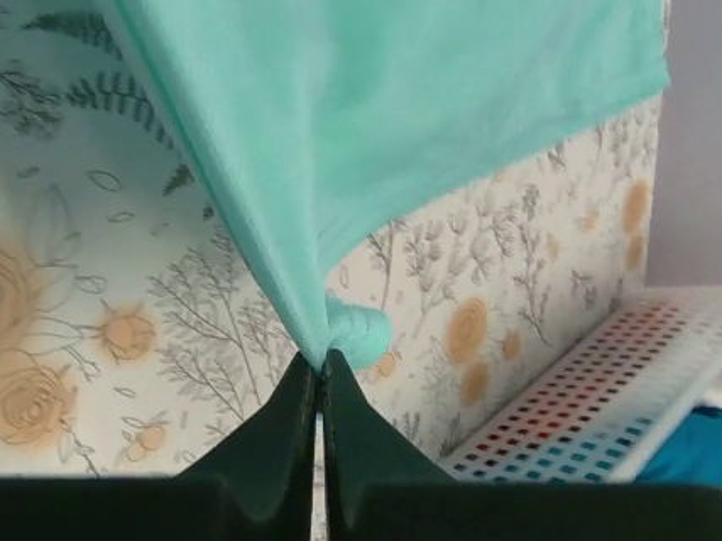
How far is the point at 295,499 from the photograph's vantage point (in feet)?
0.225

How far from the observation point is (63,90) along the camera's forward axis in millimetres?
195

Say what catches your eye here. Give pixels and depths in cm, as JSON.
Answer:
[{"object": "teal cloth", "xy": [393, 68], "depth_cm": 27.4}]

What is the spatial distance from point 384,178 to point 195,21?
121mm

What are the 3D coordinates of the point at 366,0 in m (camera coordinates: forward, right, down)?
(0.256, 0.002, -0.104)

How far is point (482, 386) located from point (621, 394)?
0.079 m

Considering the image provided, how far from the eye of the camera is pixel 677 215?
53.2 centimetres

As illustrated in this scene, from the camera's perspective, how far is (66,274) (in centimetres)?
20.9

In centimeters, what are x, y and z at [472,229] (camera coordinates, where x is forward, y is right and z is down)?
(36.3, 6.0, -2.2)

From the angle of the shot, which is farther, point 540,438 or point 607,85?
point 607,85

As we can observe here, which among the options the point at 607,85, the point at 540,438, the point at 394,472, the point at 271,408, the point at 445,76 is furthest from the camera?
the point at 607,85

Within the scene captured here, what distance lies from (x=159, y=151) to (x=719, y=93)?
42.1 cm

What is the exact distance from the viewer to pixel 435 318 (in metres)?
0.360

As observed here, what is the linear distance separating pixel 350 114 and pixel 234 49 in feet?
0.215

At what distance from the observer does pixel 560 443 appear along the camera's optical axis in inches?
14.21

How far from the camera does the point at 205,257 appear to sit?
9.66 inches

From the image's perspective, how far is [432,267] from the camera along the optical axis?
34.6 cm

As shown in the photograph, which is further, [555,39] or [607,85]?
[607,85]
